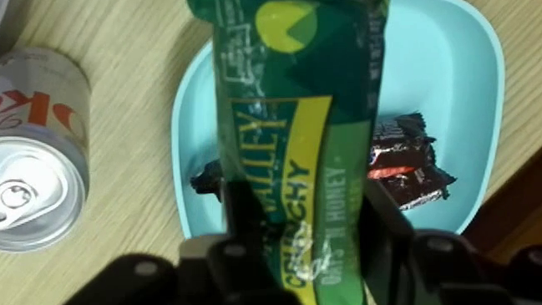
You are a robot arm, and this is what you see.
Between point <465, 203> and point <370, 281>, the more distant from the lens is point <465, 203>.
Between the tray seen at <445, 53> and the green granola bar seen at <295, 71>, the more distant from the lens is the tray.
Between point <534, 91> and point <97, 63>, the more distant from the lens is point <534, 91>.
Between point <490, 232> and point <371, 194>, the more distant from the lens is point <490, 232>.
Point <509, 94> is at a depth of 39.5 centimeters.
